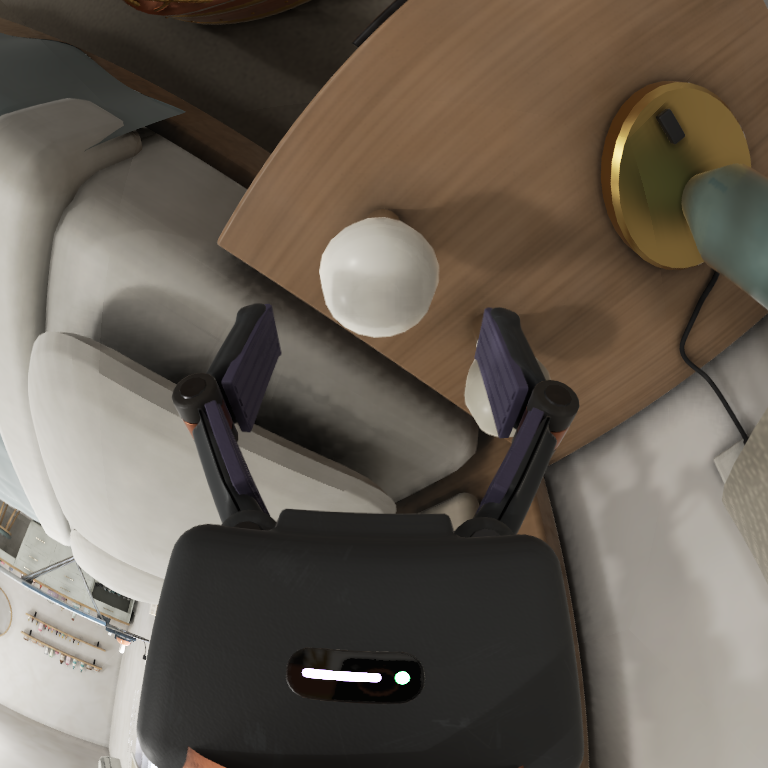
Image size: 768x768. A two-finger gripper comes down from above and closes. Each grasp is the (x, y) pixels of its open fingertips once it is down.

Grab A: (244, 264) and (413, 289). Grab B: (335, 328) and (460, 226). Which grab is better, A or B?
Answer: B

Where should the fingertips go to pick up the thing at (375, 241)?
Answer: [[303, 263], [456, 275]]

